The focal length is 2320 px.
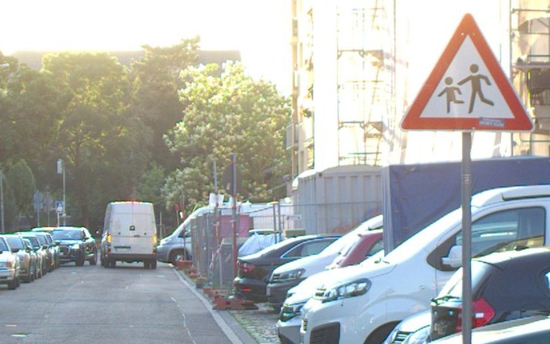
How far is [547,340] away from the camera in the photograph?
49.1 feet

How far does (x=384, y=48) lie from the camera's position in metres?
65.4

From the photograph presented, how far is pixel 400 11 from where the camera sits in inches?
2573

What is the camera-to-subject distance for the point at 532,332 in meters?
15.8
